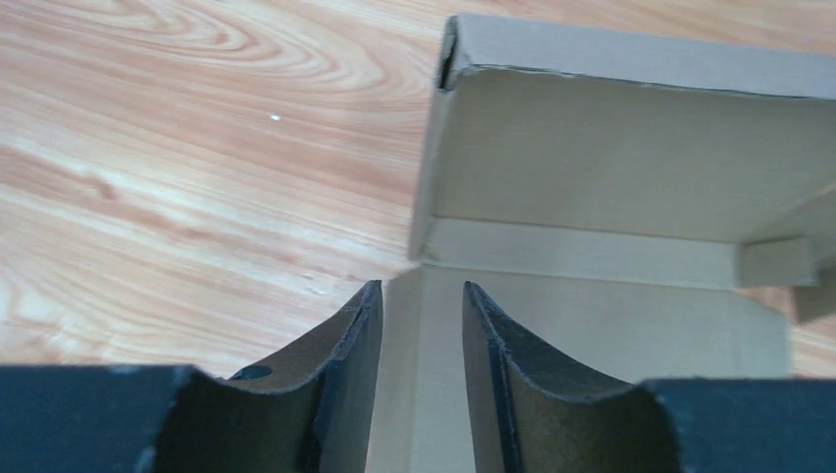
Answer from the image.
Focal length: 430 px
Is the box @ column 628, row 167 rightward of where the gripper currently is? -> Yes
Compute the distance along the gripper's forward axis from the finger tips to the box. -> Around 2.5 in forward.
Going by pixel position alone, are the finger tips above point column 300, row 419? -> Yes.
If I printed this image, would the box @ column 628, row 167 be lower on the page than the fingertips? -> No.
